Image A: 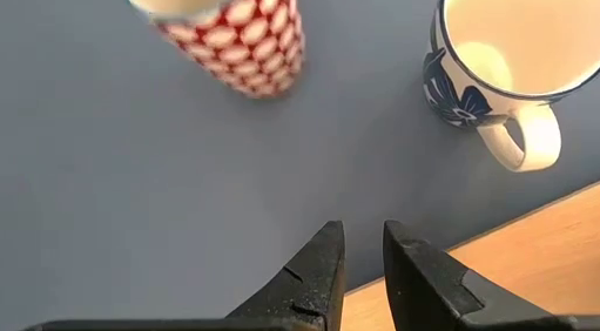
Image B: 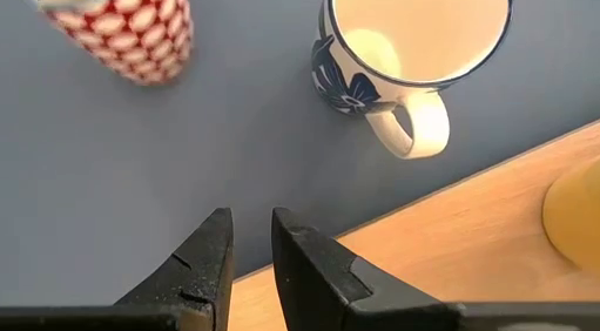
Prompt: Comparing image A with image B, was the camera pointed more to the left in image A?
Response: yes

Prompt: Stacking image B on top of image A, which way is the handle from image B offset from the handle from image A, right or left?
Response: left

